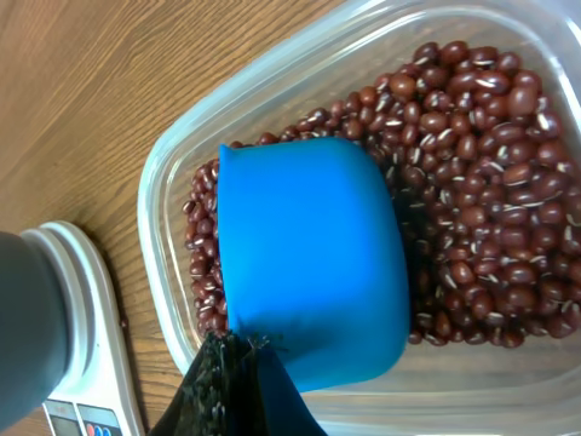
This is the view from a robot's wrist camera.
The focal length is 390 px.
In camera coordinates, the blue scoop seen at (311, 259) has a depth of 4 in.
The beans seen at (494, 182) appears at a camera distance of 5 in.
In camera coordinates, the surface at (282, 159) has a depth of 5 in.
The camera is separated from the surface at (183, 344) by 6 in.
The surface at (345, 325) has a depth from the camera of 4 in.
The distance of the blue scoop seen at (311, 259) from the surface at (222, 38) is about 7 in.
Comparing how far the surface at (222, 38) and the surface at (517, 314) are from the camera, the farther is the surface at (222, 38).
